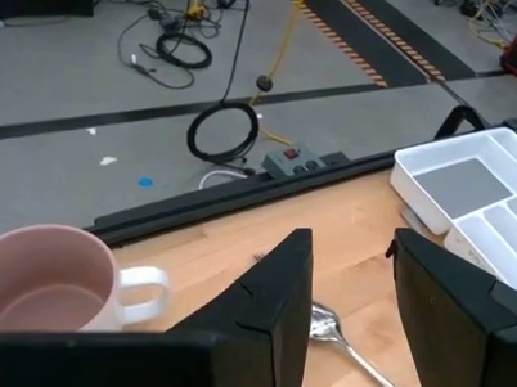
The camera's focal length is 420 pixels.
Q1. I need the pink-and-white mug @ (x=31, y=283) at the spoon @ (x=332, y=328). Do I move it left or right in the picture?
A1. Right.

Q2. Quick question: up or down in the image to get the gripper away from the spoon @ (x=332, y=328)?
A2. Up.

